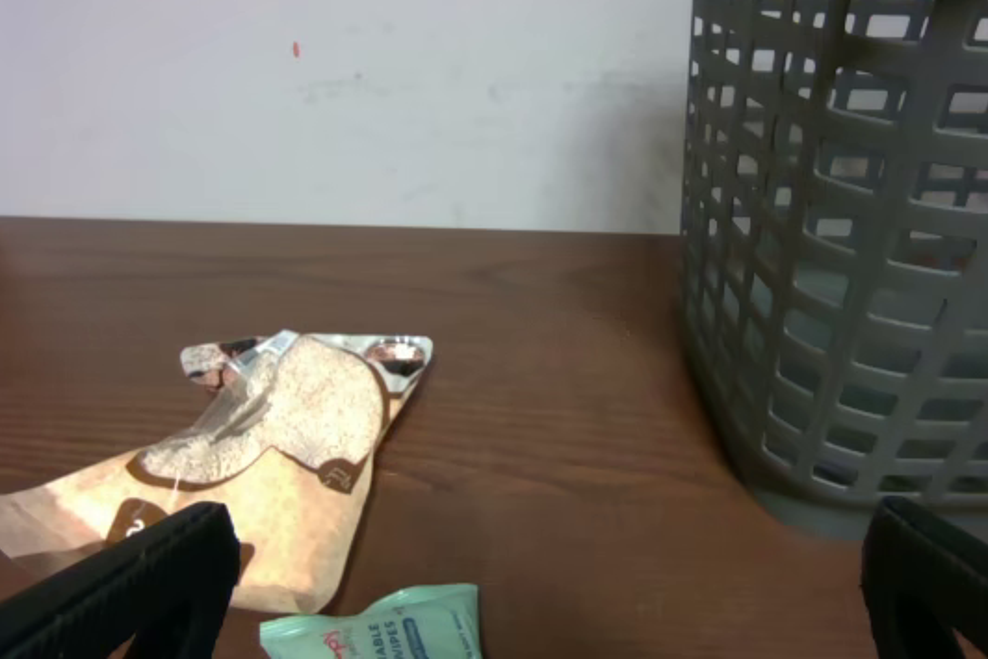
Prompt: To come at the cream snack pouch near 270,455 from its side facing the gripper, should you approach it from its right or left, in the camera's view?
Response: right

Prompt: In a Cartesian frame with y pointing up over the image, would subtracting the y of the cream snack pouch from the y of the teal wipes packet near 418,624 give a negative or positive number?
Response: negative

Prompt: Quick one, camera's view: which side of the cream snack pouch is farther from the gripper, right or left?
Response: left

